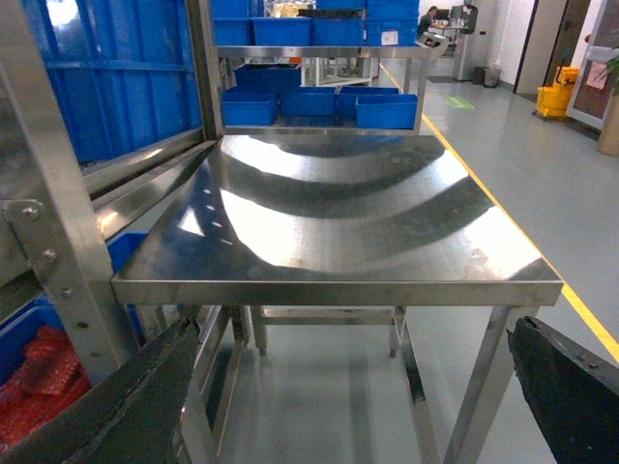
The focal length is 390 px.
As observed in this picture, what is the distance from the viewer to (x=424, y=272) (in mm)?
475

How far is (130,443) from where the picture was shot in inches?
2.76

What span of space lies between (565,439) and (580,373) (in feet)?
0.05

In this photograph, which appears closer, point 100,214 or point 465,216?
point 100,214

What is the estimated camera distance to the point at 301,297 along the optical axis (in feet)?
1.54

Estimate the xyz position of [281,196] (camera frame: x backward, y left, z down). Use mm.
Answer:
(-682, 61, -76)

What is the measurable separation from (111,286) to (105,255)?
0.04m

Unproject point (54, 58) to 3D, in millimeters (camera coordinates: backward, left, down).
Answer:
(-649, 440, -305)

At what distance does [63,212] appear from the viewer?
0.37 meters

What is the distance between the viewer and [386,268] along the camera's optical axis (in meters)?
0.48

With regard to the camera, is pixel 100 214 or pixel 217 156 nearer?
pixel 100 214

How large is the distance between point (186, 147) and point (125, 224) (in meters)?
0.40

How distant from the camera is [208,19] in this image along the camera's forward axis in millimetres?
860

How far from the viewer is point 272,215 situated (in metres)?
0.62

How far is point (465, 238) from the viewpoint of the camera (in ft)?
1.79

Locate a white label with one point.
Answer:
(392, 36)

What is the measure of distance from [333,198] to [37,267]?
1.413ft

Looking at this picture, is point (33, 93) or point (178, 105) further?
point (178, 105)
